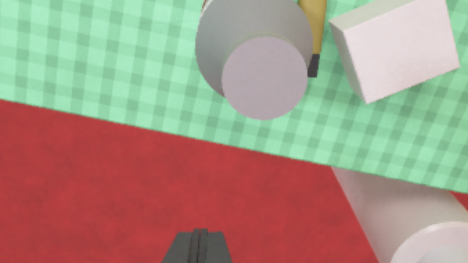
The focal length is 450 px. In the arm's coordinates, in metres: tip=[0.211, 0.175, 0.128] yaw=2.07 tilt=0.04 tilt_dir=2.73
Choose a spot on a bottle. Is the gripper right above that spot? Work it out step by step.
Bottle: pixel (255, 57)
Spot straight below the gripper: (210, 64)
Error right in the image ≈ 0.019 m
Error up in the image ≈ 0.043 m
Image right, in the arm's axes = (cos(yaw), sin(yaw)) = (cos(2.07), sin(2.07)) = (-0.479, 0.878)
Image up, in the arm's axes = (-sin(yaw), cos(yaw)) = (-0.878, -0.479)
Move = error right · image right + error up · image up = 0.019 · (-0.479, 0.878) + 0.043 · (-0.878, -0.479) = (-0.047, -0.004) m
Target = tip + move = (0.211, 0.175) + (-0.047, -0.004) = (0.164, 0.171) m
Length of the move = √((-0.047)² + (-0.004)²) = 0.047 m
Lined up (within 0.02 m)? 0.047 ≥ 0.02, so no
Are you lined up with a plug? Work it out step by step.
Plug: pixel (316, 20)
Spot straight below the gripper: (210, 64)
Error right in the image ≈ 0.070 m
Error up in the image ≈ 0.032 m
Image right, in the arm's axes = (cos(yaw), sin(yaw)) = (cos(2.07), sin(2.07)) = (-0.479, 0.878)
Image up, in the arm's axes = (-sin(yaw), cos(yaw)) = (-0.878, -0.479)
Move = error right · image right + error up · image up = 0.070 · (-0.479, 0.878) + 0.032 · (-0.878, -0.479) = (-0.062, 0.046) m
Target = tip + move = (0.211, 0.175) + (-0.062, 0.046) = (0.149, 0.221) m
Length of the move = √((-0.062)² + 0.046²) = 0.077 m
Lined up (within 0.02 m)? 0.077 ≥ 0.02, so no
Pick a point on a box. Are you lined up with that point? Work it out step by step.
Box: pixel (396, 42)
Spot straight below the gripper: (210, 64)
Error right in the image ≈ 0.114 m
Error up in the image ≈ 0.021 m
Image right, in the arm's axes = (cos(yaw), sin(yaw)) = (cos(2.07), sin(2.07)) = (-0.479, 0.878)
Image up, in the arm's axes = (-sin(yaw), cos(yaw)) = (-0.878, -0.479)
Move = error right · image right + error up · image up = 0.114 · (-0.479, 0.878) + 0.021 · (-0.878, -0.479) = (-0.073, 0.090) m
Target = tip + move = (0.211, 0.175) + (-0.073, 0.090) = (0.138, 0.265) m
Length of the move = √((-0.073)² + 0.090²) = 0.116 m
Lined up (within 0.02 m)? 0.116 ≥ 0.02, so no
